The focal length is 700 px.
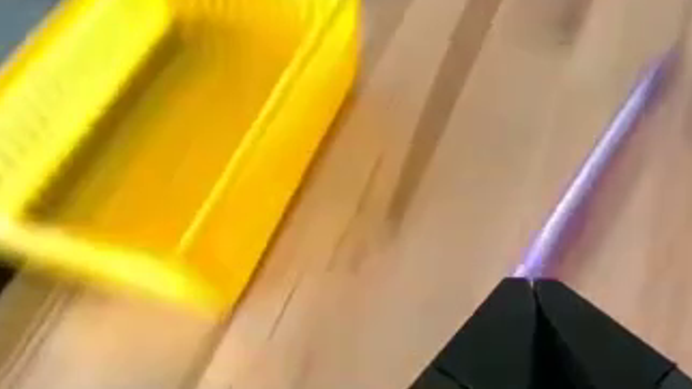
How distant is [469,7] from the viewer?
335mm

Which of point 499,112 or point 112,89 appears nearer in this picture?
point 499,112

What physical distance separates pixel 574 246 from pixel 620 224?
0.063 feet

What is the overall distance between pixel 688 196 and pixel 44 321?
0.242m

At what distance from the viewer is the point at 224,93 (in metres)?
0.331

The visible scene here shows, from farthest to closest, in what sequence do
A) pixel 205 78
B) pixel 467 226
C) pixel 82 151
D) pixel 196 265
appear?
pixel 205 78 → pixel 82 151 → pixel 467 226 → pixel 196 265

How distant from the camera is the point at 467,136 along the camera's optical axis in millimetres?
285

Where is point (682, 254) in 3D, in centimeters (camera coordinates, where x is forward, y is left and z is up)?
(22.9, -11.8, -2.1)

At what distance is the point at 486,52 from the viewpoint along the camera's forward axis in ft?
1.024

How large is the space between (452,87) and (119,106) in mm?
145

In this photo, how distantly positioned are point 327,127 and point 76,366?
130 millimetres

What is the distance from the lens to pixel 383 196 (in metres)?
0.277

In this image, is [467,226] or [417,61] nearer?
[467,226]

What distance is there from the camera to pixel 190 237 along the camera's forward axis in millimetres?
222

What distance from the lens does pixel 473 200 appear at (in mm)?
265

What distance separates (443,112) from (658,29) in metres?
0.108

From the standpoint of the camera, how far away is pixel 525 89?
29.4cm

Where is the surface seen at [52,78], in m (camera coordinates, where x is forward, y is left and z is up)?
(0.297, 0.112, 0.045)

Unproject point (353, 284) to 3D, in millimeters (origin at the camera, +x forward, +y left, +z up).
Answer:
(256, -4, -33)

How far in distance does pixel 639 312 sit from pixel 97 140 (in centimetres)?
23.1

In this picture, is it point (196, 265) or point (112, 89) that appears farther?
point (112, 89)

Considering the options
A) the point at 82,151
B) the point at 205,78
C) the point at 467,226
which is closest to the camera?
the point at 467,226

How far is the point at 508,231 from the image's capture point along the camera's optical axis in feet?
0.829
